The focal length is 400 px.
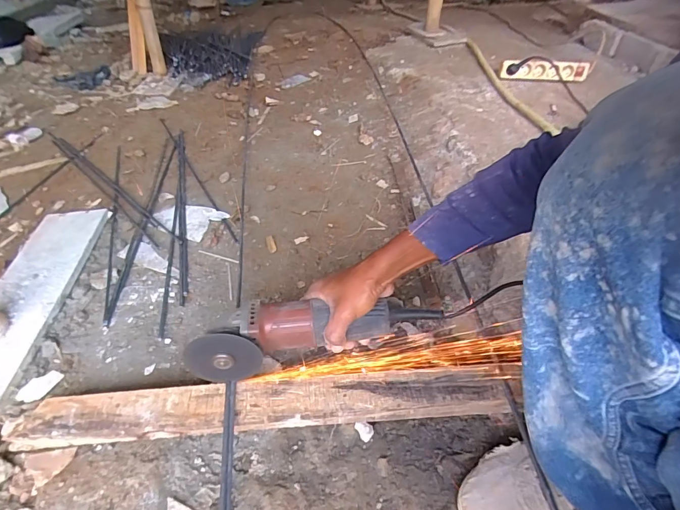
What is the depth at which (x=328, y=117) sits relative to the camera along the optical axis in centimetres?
137.2

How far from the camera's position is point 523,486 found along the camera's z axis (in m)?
0.465

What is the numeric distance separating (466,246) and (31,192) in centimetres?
111.6

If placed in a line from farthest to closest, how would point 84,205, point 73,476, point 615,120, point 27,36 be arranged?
point 27,36, point 84,205, point 73,476, point 615,120

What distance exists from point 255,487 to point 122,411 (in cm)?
20.4

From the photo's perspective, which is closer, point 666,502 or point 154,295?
point 666,502

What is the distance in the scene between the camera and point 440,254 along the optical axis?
499mm

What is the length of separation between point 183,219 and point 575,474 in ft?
2.804

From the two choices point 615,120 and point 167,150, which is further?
point 167,150

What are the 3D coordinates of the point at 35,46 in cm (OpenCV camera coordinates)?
(-152.3, -104.3, 181.6)

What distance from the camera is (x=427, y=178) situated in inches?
39.84

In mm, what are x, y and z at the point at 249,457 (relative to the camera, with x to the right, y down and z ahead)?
(-124, 275, 526)

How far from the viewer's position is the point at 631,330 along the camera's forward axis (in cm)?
24.0

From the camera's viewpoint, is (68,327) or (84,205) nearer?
(68,327)

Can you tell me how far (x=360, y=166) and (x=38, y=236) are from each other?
825 millimetres

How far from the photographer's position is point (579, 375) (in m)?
0.315

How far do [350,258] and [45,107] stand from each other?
138.5 centimetres

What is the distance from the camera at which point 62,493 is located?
1.524 ft

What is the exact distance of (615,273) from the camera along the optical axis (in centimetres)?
23.1

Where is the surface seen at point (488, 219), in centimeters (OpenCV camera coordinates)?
(16.6, -4.0, 47.4)

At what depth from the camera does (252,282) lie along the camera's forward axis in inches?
30.89

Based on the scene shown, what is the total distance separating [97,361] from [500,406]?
2.033 feet

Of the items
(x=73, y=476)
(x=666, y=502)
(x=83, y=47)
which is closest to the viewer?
(x=666, y=502)
